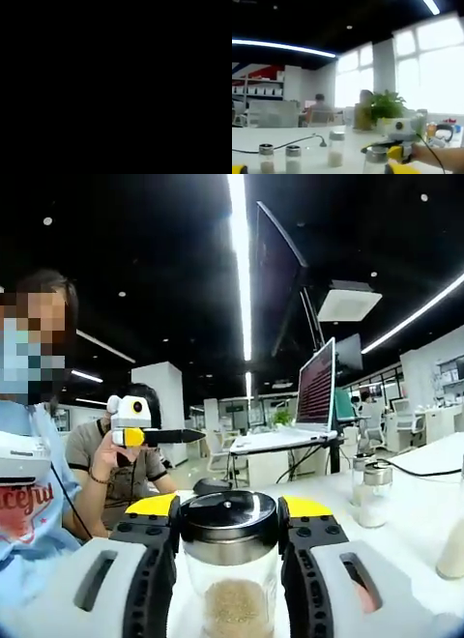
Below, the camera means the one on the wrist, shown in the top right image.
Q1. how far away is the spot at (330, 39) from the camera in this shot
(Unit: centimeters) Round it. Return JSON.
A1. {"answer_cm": 386}

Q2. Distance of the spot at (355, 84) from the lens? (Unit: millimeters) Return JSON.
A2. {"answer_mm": 4096}

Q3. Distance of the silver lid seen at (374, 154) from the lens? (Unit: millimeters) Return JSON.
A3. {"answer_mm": 268}

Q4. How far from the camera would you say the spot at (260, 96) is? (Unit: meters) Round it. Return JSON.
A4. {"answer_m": 4.33}

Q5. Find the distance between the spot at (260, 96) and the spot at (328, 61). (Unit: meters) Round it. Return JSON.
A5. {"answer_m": 2.87}

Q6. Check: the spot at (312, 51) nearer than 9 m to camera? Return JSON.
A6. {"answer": true}

